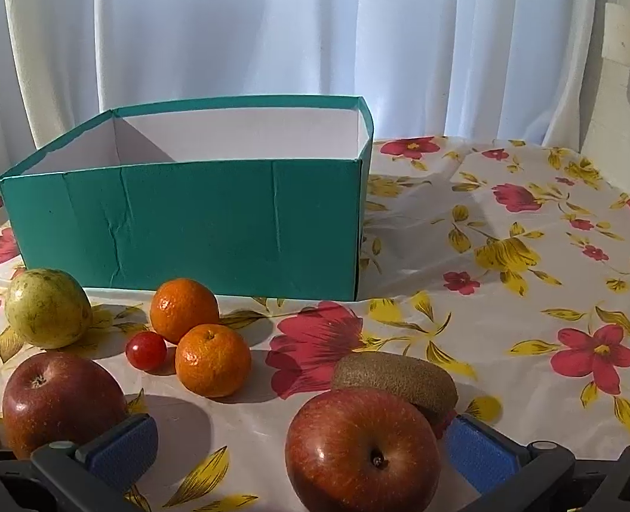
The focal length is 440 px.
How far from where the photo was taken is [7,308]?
0.823ft

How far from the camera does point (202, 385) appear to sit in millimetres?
234

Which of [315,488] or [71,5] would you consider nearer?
[315,488]

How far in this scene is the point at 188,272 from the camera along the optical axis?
1.044 ft

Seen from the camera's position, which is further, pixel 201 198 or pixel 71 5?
pixel 71 5

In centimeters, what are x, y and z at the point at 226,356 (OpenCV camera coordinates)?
(-4.8, 5.4, 23.7)

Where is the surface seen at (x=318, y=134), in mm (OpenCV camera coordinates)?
(4, -129, 462)

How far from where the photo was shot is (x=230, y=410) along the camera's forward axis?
0.241 metres

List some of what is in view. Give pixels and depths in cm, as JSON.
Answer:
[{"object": "red apple", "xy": [361, 459], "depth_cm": 16.0}, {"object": "teal box", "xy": [200, 226], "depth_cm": 29.6}]

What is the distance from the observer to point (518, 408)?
0.237m

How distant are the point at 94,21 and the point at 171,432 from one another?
1.795 feet

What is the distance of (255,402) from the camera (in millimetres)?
247

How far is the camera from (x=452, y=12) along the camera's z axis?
0.523m

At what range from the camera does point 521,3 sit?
0.530 meters

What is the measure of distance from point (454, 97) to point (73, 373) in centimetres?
60.2

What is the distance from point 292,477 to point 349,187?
17.3cm

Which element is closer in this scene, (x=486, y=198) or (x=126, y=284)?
(x=126, y=284)

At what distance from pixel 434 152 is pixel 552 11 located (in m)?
0.316
